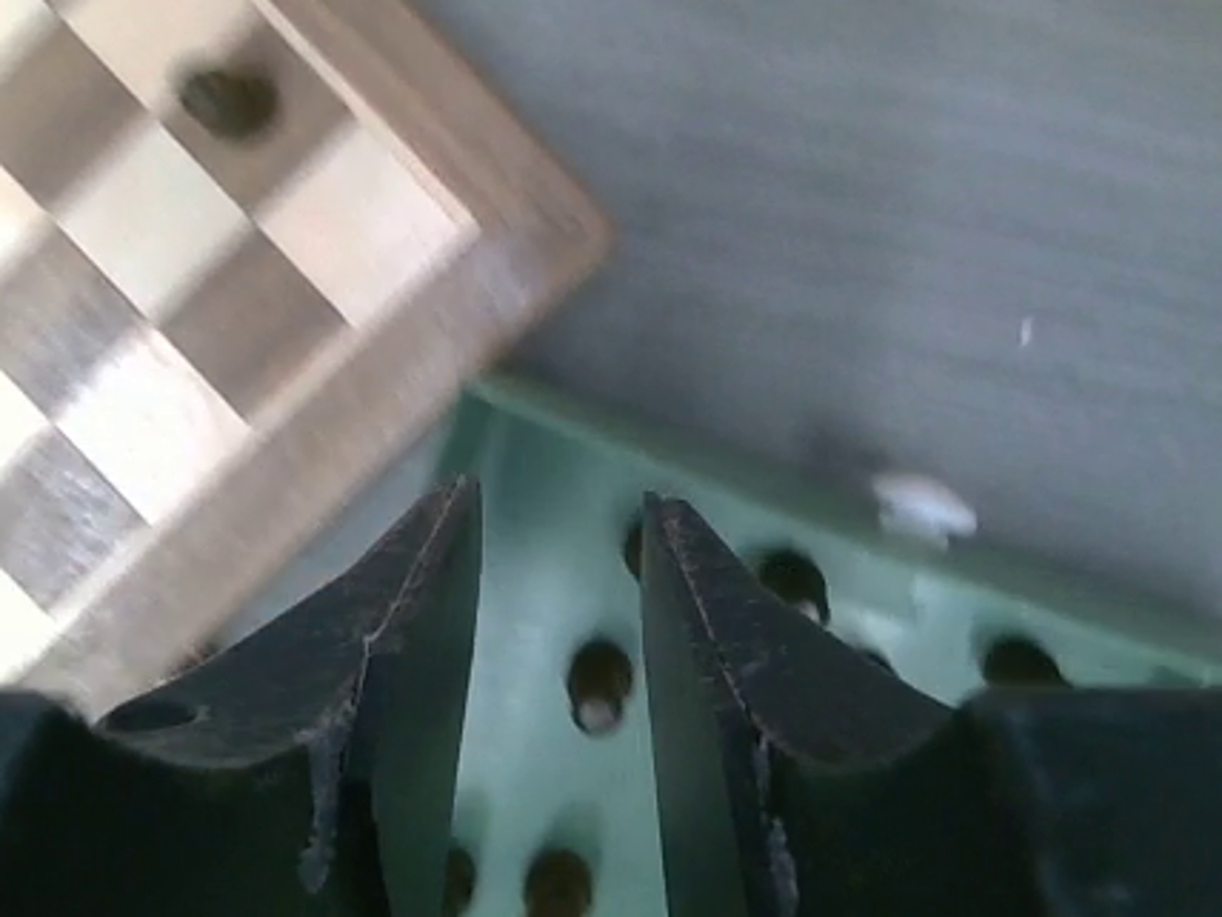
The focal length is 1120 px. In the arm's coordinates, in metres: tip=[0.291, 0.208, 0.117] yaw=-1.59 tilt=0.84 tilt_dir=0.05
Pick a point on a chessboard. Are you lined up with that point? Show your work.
Chessboard: pixel (92, 221)
Where the gripper would land if it went straight down: (593, 451)
Gap right in the picture: about -0.103 m
Gap up in the picture: about 0.049 m
Picture right, in the arm's axes = (cos(yaw), sin(yaw)) = (cos(-1.59), sin(-1.59)) = (-0.019, -1.000)
Picture up, in the arm's axes = (-sin(yaw), cos(yaw)) = (1.000, -0.019)
Move = gap right * picture right + gap up * picture up = -0.103 * (-0.019, -1.000) + 0.049 * (1.000, -0.019) = (0.051, 0.102) m
Goal = tip + move = (0.291, 0.208) + (0.051, 0.102) = (0.342, 0.310) m
Distance to move = sqrt(0.051^2 + 0.102^2) = 0.114 m
Lined up (within 0.02 m)? 0.114 >= 0.02, so no
